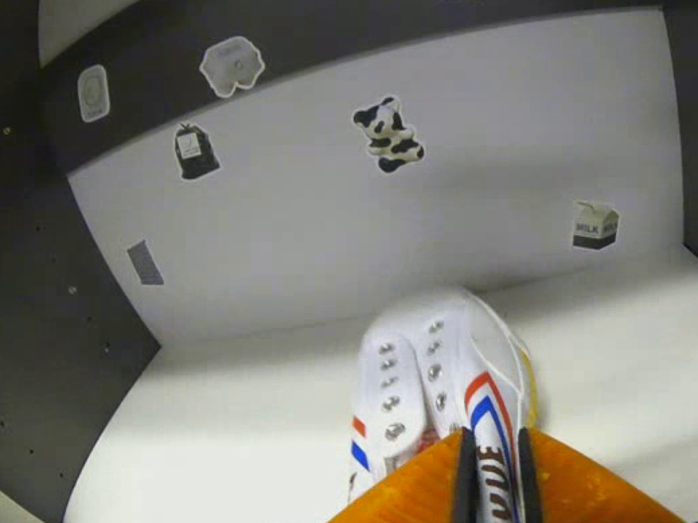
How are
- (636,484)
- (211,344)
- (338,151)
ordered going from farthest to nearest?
(211,344) → (338,151) → (636,484)

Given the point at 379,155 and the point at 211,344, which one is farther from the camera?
the point at 211,344

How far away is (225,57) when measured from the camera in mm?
260

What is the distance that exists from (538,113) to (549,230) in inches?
3.85

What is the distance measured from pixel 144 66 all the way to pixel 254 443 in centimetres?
30.8

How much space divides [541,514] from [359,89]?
0.266m

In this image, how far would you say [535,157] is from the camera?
0.257m

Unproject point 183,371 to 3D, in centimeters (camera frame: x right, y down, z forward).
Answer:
(-16.0, 11.3, 36.6)

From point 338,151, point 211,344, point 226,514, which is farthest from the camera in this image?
point 211,344

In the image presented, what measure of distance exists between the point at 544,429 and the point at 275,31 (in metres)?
0.317

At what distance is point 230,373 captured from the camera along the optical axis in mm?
341

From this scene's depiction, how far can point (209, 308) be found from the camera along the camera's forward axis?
1.237 feet

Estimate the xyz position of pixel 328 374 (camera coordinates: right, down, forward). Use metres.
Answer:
(-0.018, 0.091, 0.302)

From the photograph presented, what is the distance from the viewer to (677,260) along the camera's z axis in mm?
260

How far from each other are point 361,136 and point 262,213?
0.099 meters

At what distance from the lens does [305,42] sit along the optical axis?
9.70 inches

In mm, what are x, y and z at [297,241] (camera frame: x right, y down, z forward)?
(-39, -16, 323)

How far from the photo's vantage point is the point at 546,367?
0.232 m

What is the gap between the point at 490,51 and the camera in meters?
0.227

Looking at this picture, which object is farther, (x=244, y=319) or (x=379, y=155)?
(x=244, y=319)

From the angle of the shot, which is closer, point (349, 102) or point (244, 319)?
point (349, 102)

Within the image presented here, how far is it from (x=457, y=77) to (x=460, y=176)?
0.076m

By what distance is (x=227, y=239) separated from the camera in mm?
335
